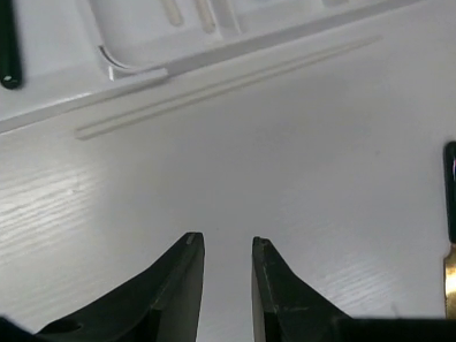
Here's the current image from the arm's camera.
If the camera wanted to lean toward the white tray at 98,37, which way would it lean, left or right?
left

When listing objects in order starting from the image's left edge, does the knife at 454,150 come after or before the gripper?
after

